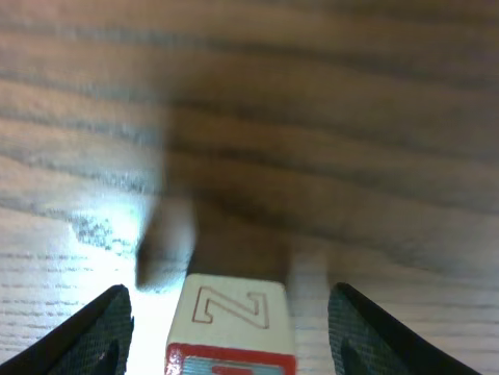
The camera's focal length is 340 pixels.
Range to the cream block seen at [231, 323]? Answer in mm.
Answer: 81
